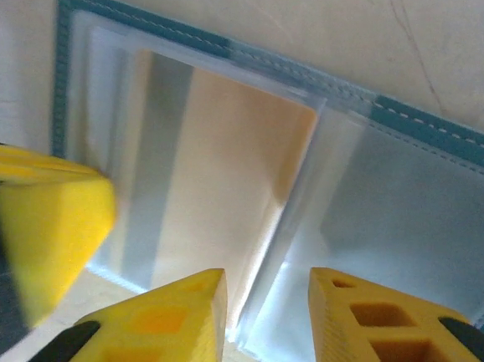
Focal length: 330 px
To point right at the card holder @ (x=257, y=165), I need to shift 0.3 centimeters left and 2.5 centimeters up.
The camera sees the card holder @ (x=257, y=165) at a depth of 10.5 centimeters.
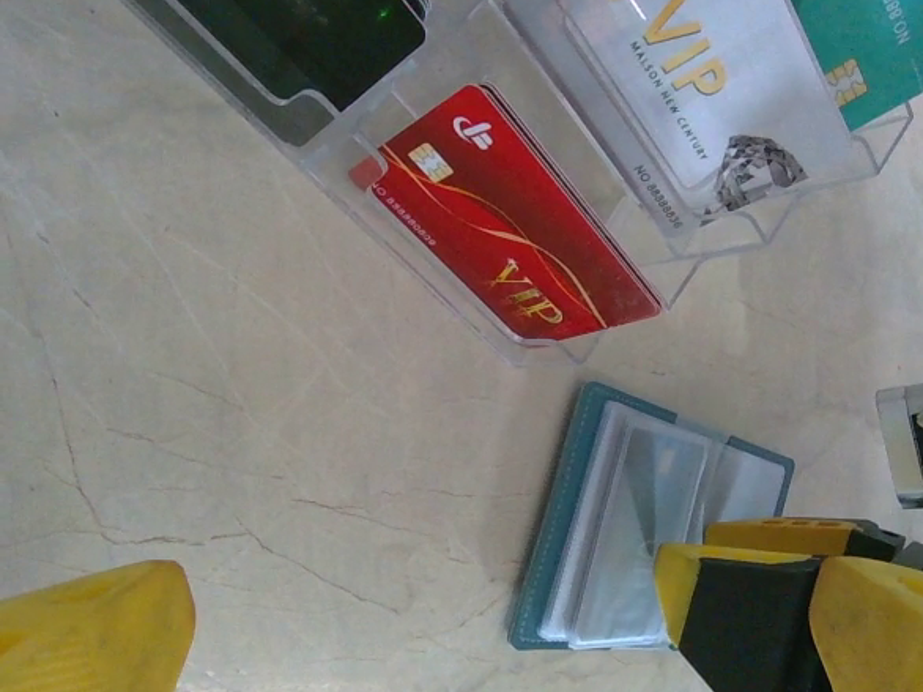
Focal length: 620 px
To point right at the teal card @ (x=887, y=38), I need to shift 9.9 centimeters right and 7.7 centimeters up.
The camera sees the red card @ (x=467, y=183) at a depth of 16.7 centimeters.
